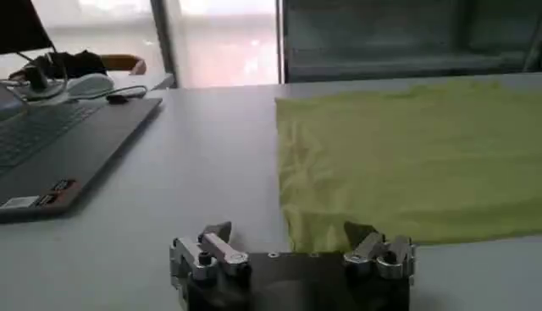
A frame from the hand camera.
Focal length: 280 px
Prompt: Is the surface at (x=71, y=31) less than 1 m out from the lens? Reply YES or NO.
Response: NO

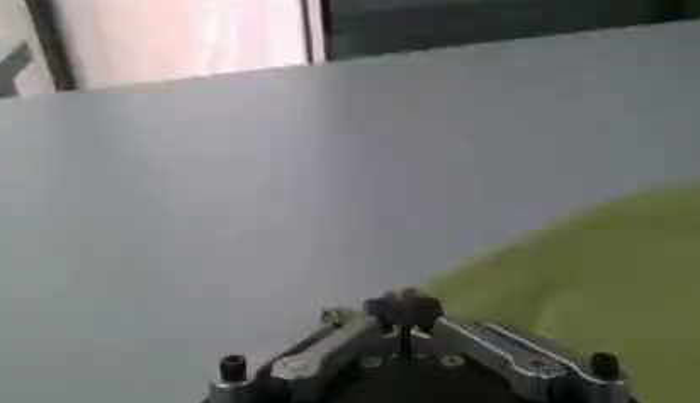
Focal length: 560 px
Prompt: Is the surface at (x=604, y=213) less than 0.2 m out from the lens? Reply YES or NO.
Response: NO

